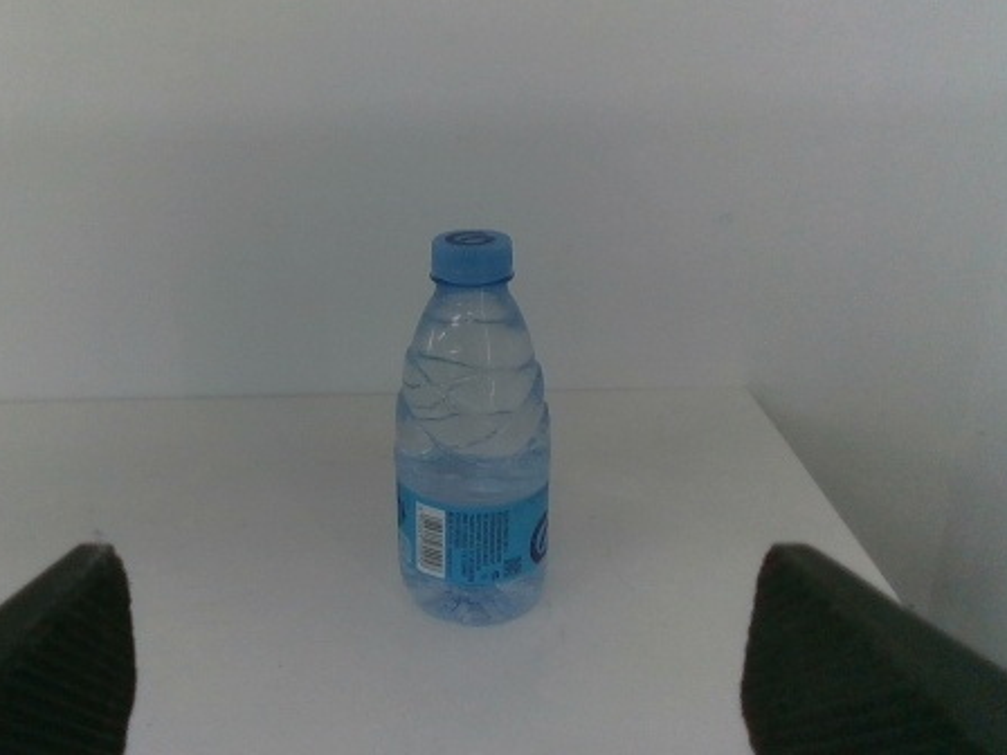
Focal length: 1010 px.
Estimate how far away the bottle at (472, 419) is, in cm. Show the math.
Actual span ~ 16.2 cm
Edges: (472, 230), (472, 623)
Span in the image = 623 - 230 = 393 px
Depth = focal length * actual span / span in the image = 1010 * 16.2 / 393 = 41.6 cm
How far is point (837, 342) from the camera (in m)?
0.621
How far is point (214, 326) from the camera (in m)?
0.629
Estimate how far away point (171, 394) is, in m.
0.649
